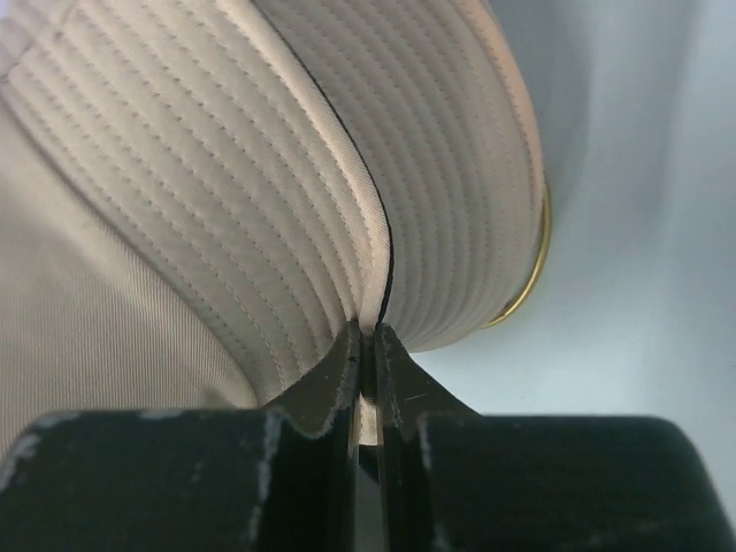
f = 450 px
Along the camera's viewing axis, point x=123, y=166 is 13.1 cm out.
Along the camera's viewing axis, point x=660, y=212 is 17.8 cm out.
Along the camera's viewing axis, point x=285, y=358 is 14.1 cm out.
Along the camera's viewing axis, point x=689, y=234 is 17.1 cm out.
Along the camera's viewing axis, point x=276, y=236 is 12.8 cm out.
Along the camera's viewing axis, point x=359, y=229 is 12.4 cm out.
